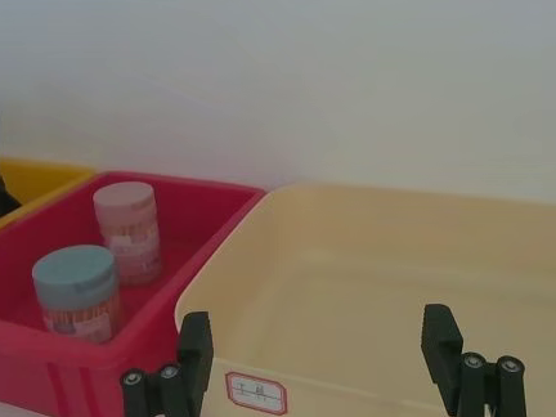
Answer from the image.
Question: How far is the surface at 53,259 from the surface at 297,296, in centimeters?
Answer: Straight line: 19.4 cm.

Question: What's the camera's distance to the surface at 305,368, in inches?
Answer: Close to 14.1 in.

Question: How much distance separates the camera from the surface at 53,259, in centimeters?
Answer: Around 32.9 cm.

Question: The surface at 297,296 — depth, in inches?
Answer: About 16.9 in.

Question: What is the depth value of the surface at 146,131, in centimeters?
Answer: 50.2 cm or so.

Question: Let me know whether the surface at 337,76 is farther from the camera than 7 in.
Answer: yep

